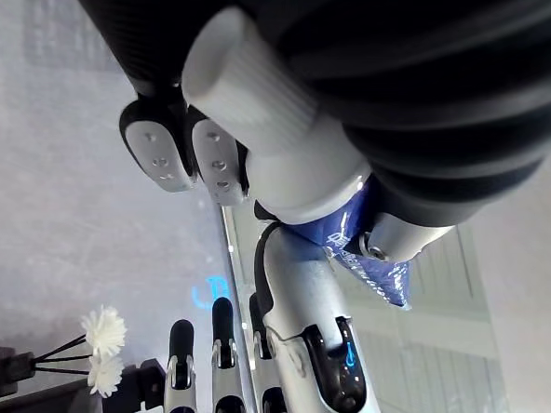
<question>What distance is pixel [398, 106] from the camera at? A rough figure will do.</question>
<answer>Approx. 5 centimetres</answer>
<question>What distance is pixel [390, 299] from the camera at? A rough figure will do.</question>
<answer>Approx. 15 centimetres</answer>
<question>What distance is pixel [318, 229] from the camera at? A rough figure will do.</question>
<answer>Approx. 9 centimetres</answer>
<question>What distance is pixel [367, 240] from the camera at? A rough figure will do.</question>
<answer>Approx. 9 centimetres</answer>
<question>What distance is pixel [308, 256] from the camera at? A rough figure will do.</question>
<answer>Approx. 9 centimetres</answer>
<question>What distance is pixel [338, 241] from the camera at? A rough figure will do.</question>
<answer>Approx. 9 centimetres</answer>
